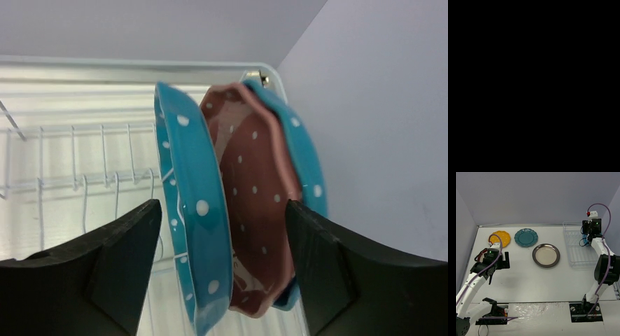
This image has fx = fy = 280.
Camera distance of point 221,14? I'd estimate 32.8 cm.
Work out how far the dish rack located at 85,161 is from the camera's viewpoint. The dish rack located at 85,161 sits about 31.7 cm away.
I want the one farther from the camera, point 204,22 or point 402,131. Probably point 204,22.
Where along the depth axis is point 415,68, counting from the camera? I'd say 24.7 cm.
